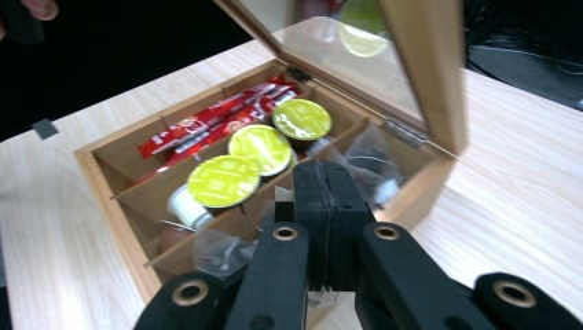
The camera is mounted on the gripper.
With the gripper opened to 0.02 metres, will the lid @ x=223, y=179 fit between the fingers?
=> No.
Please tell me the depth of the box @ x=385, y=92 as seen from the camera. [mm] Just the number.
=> 228
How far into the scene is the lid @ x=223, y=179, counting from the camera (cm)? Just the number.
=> 22.0
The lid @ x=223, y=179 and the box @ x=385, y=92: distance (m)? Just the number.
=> 0.139
